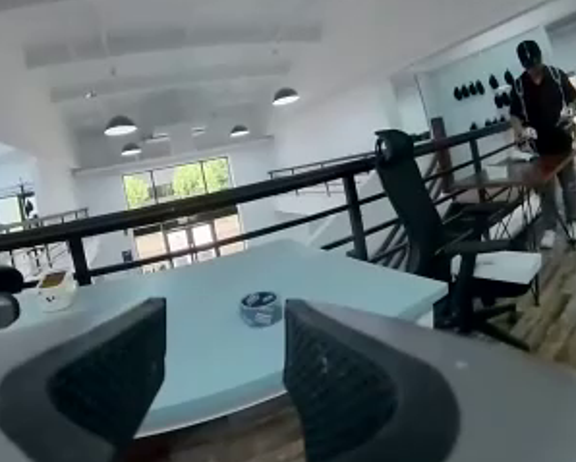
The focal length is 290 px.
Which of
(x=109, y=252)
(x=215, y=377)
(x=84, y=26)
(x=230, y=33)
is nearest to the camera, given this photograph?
(x=215, y=377)

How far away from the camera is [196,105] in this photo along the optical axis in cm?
559.7

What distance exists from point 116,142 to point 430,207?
5.87m

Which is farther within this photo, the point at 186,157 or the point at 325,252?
the point at 186,157

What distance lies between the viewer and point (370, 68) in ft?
16.49

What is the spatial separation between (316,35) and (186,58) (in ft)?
8.87

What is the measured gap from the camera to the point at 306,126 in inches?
244.89

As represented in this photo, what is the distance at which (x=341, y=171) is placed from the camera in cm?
165.9

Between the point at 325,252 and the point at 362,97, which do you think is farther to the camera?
the point at 362,97

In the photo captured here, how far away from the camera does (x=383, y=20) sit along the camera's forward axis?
14.125ft

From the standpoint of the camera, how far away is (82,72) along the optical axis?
3.84m

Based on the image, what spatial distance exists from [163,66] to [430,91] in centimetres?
577.3

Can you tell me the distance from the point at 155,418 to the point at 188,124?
602.2cm

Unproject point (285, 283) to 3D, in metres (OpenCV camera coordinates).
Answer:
(-0.007, 0.155, 0.901)

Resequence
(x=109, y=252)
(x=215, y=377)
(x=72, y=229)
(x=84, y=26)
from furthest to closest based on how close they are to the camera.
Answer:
(x=109, y=252) > (x=84, y=26) > (x=72, y=229) > (x=215, y=377)

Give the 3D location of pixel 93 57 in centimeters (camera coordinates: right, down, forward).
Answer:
(-302.5, -266.4, 337.2)

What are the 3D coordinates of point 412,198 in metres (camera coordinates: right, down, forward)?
(0.639, -0.147, 1.508)

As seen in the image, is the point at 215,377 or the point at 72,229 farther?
the point at 72,229

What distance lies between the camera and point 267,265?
107.1cm

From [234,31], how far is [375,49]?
2635 millimetres

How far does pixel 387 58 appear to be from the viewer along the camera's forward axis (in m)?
4.63

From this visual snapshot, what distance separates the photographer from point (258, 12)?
13.352 feet

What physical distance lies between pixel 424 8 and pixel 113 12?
4754 mm
